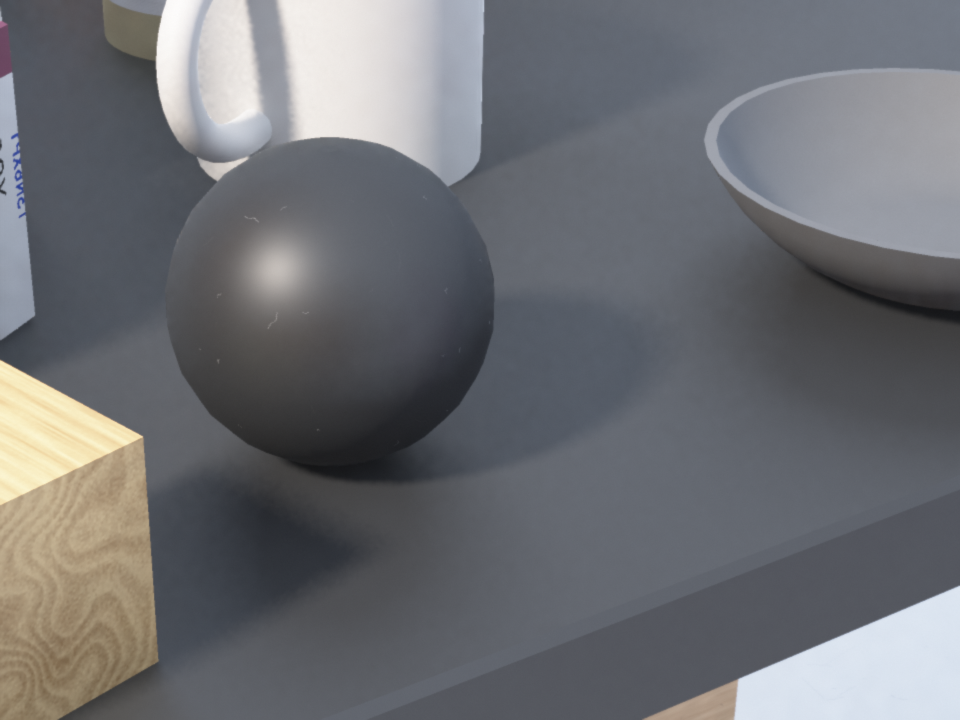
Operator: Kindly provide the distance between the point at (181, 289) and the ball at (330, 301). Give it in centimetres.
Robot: ~3.4 centimetres.
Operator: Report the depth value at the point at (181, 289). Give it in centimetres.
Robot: ~39.3 centimetres.
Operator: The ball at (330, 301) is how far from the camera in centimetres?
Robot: ~37.7 centimetres.
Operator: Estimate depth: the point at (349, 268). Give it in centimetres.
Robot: ~37.8 centimetres.
